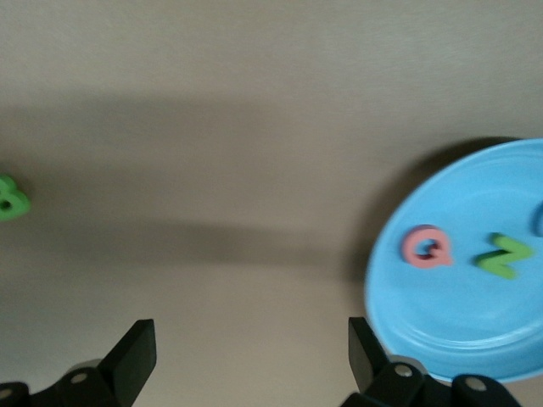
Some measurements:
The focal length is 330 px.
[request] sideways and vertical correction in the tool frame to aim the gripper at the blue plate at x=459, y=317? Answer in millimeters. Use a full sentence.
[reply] It's 163 mm to the right and 44 mm down in the gripper's frame.
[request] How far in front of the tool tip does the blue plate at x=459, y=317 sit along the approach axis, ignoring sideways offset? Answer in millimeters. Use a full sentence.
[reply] The gripper's remaining advance to be level with the blue plate at x=459, y=317 is 95 mm.
